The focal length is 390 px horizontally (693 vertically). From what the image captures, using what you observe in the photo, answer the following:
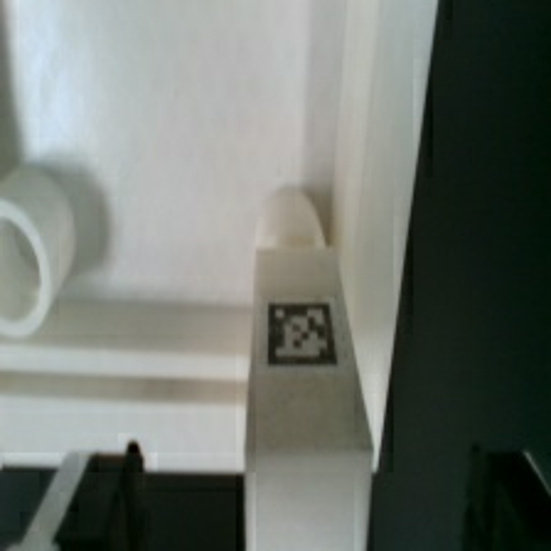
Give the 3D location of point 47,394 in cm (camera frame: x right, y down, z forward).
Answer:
(-9.8, 2.9, 16.5)

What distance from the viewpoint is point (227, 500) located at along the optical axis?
8.58 inches

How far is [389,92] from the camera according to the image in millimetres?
145

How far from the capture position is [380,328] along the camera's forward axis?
167 mm

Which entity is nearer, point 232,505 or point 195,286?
point 195,286

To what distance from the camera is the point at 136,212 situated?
0.17 meters

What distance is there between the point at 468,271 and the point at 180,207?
14.1 cm

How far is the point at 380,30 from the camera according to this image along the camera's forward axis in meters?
0.14

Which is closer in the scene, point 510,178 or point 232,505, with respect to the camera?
point 510,178

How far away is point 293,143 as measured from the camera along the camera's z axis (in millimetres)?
172

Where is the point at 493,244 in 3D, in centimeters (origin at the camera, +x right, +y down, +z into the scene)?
(10.5, -0.7, 19.2)

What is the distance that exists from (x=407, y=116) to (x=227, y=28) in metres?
0.07

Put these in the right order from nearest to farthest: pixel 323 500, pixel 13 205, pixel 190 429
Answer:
pixel 323 500, pixel 13 205, pixel 190 429

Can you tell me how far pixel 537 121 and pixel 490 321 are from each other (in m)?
0.06

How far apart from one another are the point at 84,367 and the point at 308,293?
0.321 ft

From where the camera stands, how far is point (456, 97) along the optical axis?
17.4cm

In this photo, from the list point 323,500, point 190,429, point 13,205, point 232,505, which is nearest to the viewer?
point 323,500

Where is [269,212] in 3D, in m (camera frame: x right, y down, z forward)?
(-0.004, -0.015, 0.172)

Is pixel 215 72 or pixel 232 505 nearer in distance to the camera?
pixel 215 72

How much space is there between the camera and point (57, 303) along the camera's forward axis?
0.18 meters

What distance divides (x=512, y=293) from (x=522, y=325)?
0.044 ft

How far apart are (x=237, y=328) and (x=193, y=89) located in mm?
62

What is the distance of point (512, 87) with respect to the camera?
0.572 feet
